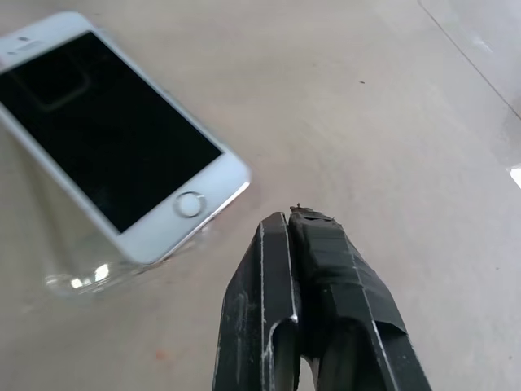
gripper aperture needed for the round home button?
Around 1.1 cm.
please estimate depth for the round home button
Around 12.1 cm.
